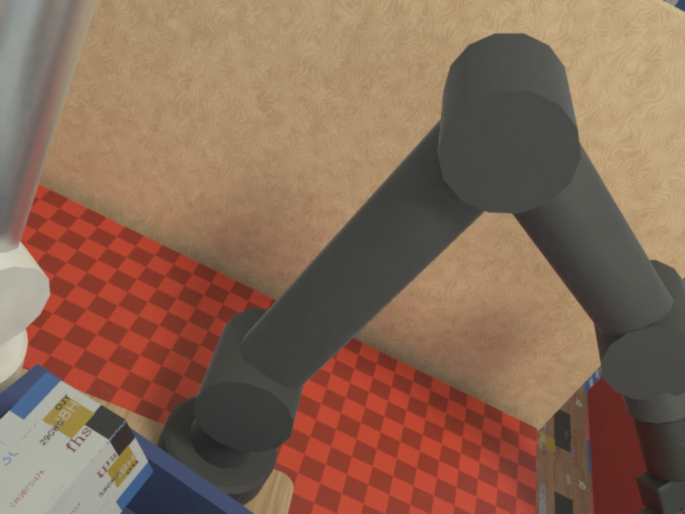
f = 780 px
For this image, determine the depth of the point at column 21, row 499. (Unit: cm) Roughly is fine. Around 44 cm
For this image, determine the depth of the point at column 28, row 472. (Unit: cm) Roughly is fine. Around 45 cm
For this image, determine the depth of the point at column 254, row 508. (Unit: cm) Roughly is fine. Around 69 cm
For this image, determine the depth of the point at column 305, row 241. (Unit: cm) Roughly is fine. Around 86 cm
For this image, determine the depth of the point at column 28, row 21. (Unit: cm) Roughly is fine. Around 45 cm
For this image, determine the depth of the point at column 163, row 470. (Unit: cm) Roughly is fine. Around 60 cm
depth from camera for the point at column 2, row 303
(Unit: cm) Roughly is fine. Around 59 cm
